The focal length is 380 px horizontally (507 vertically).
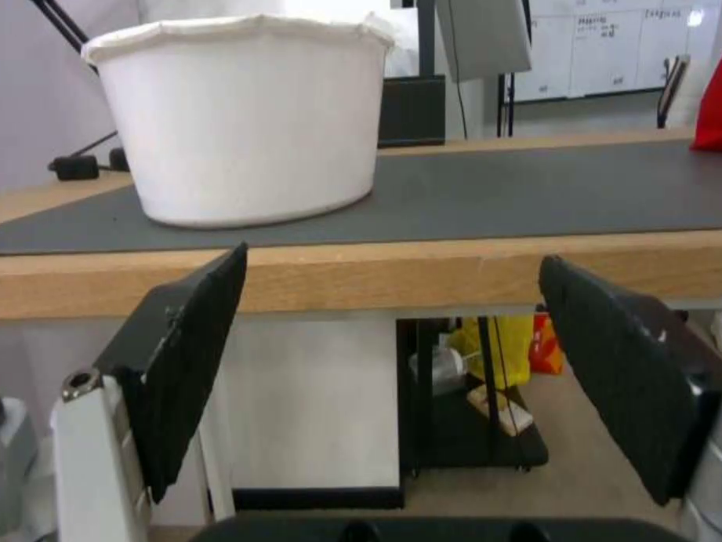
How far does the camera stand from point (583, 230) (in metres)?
0.227

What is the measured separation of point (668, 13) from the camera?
8.115 feet

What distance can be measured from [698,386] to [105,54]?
0.297 metres

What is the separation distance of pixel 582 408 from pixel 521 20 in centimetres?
120.2

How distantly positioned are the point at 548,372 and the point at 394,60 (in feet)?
4.126

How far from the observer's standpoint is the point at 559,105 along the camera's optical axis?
2.705 m

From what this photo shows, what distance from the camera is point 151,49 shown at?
0.219m

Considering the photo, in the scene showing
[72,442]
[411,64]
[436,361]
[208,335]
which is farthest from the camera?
[436,361]

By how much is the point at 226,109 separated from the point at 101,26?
0.782m

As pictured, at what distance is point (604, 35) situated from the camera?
8.236ft

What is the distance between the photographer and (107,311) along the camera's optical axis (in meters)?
0.230

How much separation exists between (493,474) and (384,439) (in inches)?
14.77

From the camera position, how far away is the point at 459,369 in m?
1.376

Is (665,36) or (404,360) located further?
(665,36)

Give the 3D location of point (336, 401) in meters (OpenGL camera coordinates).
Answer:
(-0.066, -0.266, -1.029)

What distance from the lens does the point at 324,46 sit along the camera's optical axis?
242 millimetres

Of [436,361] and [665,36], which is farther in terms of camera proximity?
[665,36]

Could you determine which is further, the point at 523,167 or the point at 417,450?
the point at 417,450

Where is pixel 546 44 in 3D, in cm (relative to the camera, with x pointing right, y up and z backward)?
(124.9, 114.9, -253.6)

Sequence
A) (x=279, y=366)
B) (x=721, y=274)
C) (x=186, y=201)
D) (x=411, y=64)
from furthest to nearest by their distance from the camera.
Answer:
(x=279, y=366) > (x=411, y=64) > (x=186, y=201) > (x=721, y=274)

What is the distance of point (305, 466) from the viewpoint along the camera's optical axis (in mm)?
1078

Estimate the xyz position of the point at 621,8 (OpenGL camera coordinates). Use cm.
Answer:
(172.2, 130.5, -247.0)

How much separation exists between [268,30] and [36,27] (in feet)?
3.036
